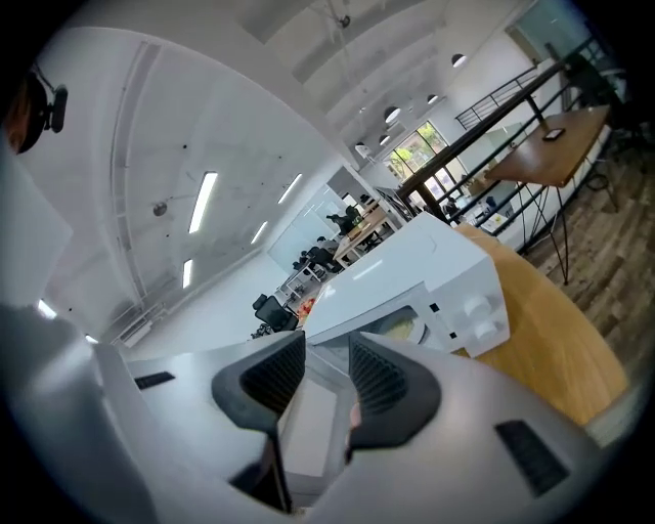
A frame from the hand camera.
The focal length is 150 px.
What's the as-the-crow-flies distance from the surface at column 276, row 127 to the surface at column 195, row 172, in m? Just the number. 1.87
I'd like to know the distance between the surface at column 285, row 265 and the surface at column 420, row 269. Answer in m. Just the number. 6.19
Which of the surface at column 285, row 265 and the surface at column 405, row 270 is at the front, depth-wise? surface at column 405, row 270
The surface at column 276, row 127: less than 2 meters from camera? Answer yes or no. No.
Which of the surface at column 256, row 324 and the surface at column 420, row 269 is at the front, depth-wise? surface at column 420, row 269
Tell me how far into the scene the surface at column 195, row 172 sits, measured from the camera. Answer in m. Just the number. 2.06
